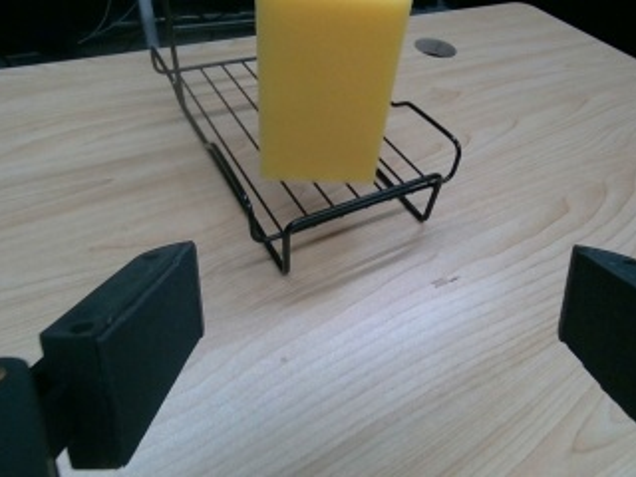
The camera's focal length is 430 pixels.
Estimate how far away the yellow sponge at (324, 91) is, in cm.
21.7
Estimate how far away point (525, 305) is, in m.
0.27
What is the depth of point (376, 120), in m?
0.23
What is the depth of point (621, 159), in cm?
38.8
